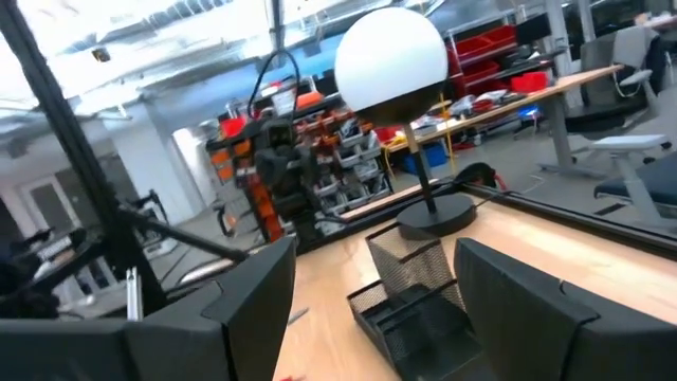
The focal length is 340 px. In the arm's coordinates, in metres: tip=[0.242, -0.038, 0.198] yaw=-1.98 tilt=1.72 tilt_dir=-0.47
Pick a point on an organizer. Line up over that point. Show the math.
Organizer: at (407, 291)
Spot straight below the gripper: below the image
Error right in the image ~ 0.013 m
Error up in the image ~ 0.242 m
Image right, in the arm's axes = (cos(yaw), sin(yaw)) = (cos(-1.98), sin(-1.98)) = (-0.398, -0.917)
Image up, in the arm's axes = (-sin(yaw), cos(yaw)) = (0.917, -0.398)
Move = error right * image right + error up * image up = 0.013 * (-0.398, -0.917) + 0.242 * (0.917, -0.398) = (0.217, -0.108) m
Goal = tip + move = (0.242, -0.038) + (0.217, -0.108) = (0.459, -0.146) m
Distance to move = sqrt(0.217**2 + (-0.108)**2) = 0.242 m
Already lined up (within 0.02 m)? 0.242 >= 0.02, so no
